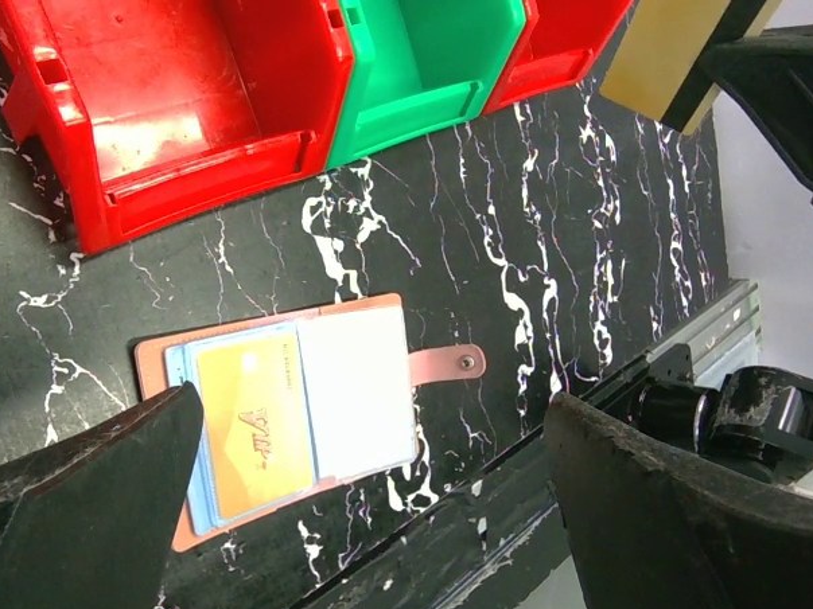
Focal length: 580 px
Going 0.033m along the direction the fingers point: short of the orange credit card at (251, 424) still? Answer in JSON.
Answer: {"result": true}
